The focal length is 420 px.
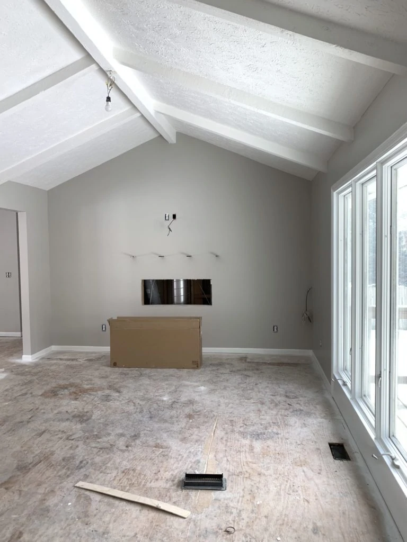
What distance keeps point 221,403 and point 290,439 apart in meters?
1.01

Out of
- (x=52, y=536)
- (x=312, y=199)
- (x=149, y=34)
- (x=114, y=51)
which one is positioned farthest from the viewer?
(x=312, y=199)

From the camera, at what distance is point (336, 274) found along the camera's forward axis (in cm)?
427

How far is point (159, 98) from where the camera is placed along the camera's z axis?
15.7ft

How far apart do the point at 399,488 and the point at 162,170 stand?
17.0 ft

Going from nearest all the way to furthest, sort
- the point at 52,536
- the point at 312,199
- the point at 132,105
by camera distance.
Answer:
the point at 52,536 → the point at 132,105 → the point at 312,199

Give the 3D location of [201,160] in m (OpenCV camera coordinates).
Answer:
(-0.04, -1.66, 6.25)

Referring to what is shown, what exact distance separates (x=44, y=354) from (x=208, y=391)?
307cm

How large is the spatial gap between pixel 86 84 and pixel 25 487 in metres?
3.43

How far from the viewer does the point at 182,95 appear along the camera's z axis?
425 cm

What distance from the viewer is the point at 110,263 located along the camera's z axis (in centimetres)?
651

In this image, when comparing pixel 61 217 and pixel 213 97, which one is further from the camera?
pixel 61 217

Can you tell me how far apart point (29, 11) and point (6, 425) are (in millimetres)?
3338

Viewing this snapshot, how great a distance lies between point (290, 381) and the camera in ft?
16.2

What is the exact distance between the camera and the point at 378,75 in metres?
2.43

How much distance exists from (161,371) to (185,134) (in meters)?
3.47

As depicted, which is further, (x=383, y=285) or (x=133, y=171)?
(x=133, y=171)

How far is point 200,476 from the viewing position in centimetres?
281

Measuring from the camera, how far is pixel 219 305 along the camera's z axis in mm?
6305

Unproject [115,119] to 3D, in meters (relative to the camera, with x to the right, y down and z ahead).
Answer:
(-1.05, -1.81, 4.96)

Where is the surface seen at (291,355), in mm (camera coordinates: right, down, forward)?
(1294, 1255, 6141)

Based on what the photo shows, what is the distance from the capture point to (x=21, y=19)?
2797 mm
